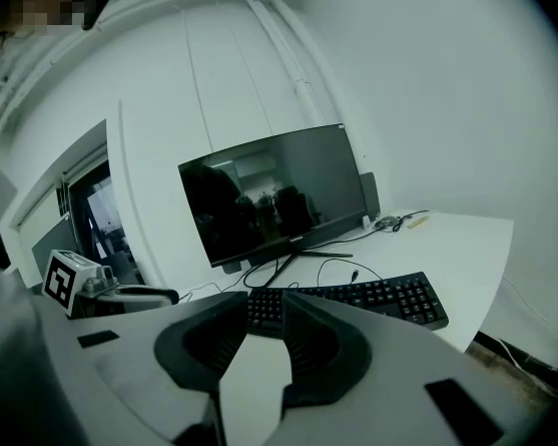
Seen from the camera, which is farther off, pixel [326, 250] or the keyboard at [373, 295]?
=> Pixel [326, 250]
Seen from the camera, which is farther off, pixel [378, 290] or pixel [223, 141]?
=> Pixel [223, 141]
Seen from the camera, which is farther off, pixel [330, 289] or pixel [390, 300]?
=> Pixel [330, 289]
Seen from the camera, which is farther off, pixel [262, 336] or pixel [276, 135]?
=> Pixel [276, 135]
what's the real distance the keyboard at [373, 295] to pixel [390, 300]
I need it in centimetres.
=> 3.6 cm
